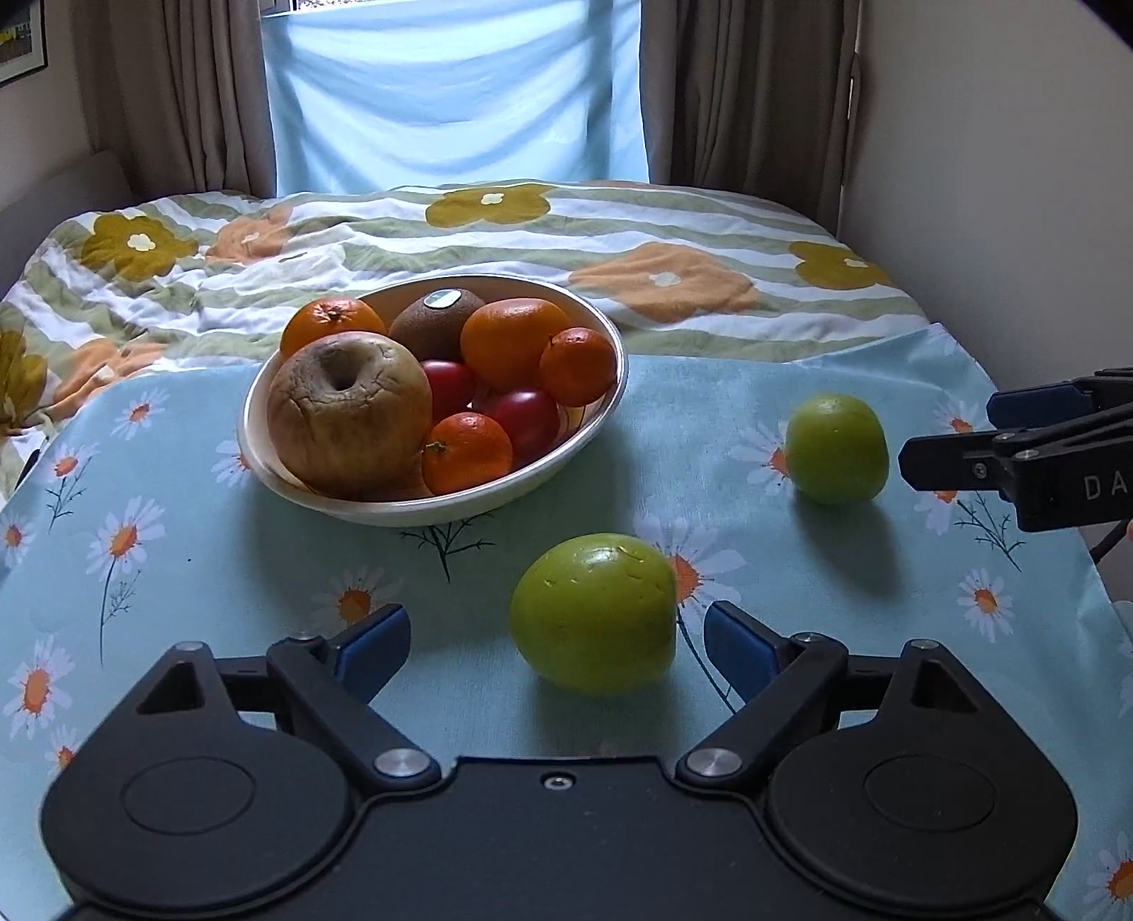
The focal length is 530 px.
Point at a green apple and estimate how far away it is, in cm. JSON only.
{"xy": [595, 602], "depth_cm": 15.1}
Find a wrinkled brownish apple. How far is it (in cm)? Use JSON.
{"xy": [352, 397], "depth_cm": 19.0}
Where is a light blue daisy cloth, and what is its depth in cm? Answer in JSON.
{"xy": [139, 538], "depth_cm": 22.0}
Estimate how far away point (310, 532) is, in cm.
22.5
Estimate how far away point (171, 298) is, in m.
0.811
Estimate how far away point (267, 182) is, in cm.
124.6
